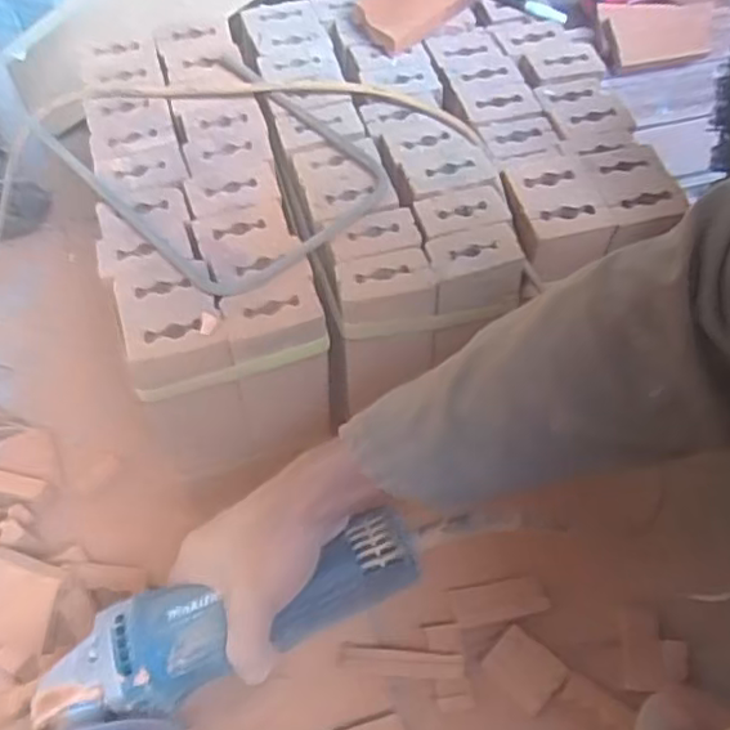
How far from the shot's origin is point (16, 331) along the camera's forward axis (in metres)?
0.776

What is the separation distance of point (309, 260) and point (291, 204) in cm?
5.5

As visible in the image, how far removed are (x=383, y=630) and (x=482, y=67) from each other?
0.478 meters

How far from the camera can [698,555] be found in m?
0.629

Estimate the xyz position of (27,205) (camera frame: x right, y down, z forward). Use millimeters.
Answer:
(-356, -169, 810)

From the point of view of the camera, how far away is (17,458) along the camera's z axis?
67.2cm

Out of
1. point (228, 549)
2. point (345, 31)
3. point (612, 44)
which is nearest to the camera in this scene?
point (228, 549)

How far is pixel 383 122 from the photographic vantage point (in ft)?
1.959

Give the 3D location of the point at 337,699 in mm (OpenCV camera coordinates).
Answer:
(-20, 251, 569)

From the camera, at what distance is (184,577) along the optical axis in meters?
0.481

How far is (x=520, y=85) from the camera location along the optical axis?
2.066ft

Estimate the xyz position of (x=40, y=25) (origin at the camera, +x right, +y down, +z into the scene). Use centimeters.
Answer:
(-35.7, -37.5, 84.2)

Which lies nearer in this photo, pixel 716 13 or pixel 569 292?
pixel 569 292

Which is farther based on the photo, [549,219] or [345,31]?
[345,31]

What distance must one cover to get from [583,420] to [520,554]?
0.869 feet

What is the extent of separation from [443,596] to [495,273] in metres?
0.273

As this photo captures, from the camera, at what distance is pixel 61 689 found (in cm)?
44.9

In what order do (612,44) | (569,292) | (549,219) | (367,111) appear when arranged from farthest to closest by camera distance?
(612,44), (367,111), (549,219), (569,292)

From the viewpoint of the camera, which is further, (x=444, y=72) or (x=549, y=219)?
(x=444, y=72)

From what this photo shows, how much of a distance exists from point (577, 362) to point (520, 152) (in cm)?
25.7

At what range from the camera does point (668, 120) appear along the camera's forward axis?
2.821 feet

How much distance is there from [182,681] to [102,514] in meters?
0.217

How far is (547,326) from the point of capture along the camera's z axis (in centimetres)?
40.1
